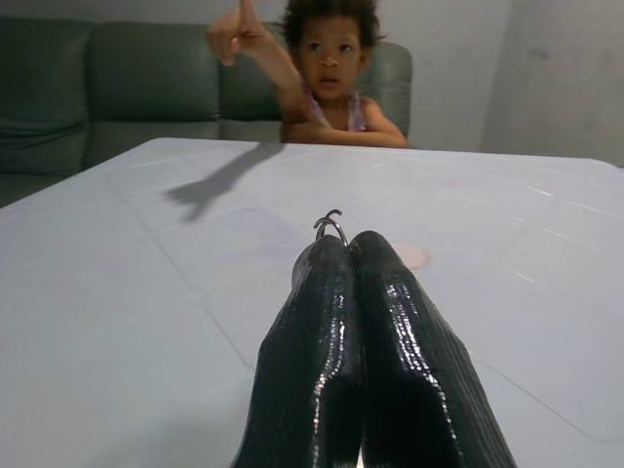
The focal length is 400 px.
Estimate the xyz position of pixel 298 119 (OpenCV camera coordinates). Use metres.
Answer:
(-0.027, -0.232, 0.834)

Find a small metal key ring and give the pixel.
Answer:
(328, 220)

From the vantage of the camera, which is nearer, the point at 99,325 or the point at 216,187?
the point at 99,325

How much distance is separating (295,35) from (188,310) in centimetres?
75.3

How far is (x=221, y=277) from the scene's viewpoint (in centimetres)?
27.7

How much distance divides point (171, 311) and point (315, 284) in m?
0.196

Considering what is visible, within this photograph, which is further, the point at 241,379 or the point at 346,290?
the point at 241,379

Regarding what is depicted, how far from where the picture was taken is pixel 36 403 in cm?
17.5

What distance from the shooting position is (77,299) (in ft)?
0.808

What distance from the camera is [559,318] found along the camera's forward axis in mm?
248

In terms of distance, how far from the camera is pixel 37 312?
0.766 feet

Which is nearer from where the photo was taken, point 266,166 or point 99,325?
point 99,325

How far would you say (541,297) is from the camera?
270 millimetres

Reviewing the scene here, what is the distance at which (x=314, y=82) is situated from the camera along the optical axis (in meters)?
0.836

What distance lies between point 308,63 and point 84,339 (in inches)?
29.44

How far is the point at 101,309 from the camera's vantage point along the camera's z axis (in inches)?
9.37

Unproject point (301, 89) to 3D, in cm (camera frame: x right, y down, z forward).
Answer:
(-2.1, -28.8, 81.2)

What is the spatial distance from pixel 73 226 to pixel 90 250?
2.17 inches
